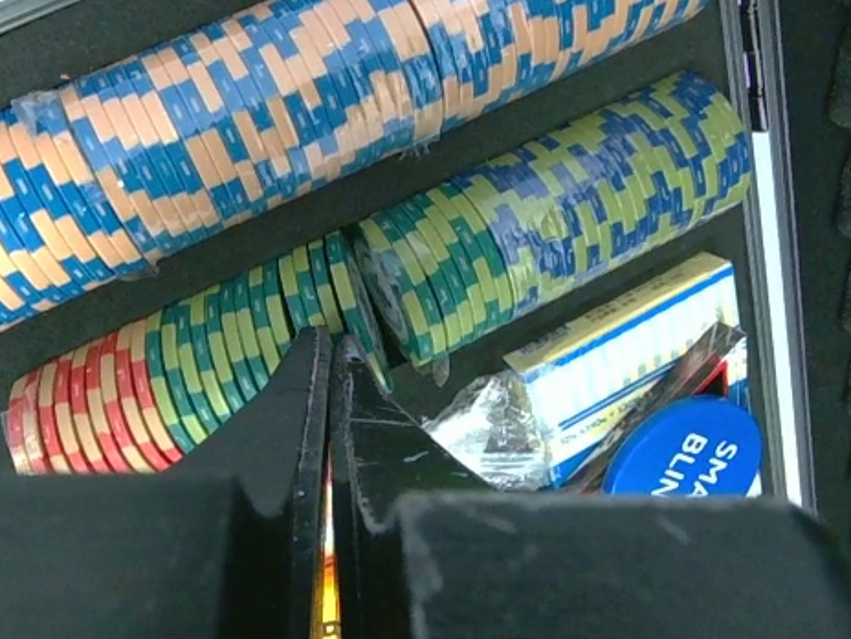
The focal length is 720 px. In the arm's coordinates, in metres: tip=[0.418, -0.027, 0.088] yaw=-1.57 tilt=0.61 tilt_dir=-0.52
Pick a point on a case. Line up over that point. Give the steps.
Case: at (796, 33)
Where the gripper would land: (301, 315)
Offset right in the image ≈ 0.121 m
Offset up in the image ≈ 0.061 m
Image right, in the arm's axes = (cos(yaw), sin(yaw)) = (cos(-1.57), sin(-1.57)) = (0.001, -1.000)
Image up, in the arm's axes = (-sin(yaw), cos(yaw)) = (1.000, 0.001)
Move = offset right × image right + offset up × image up = 0.121 × (0.001, -1.000) + 0.061 × (1.000, 0.001) = (0.061, -0.121) m
Target = tip + move = (0.418, -0.027) + (0.061, -0.121) = (0.479, -0.148) m
Length of the move = √(0.061² + (-0.121)²) = 0.136 m
Lined up to begin with (within 0.02 m)? 0.136 ≥ 0.02, so no
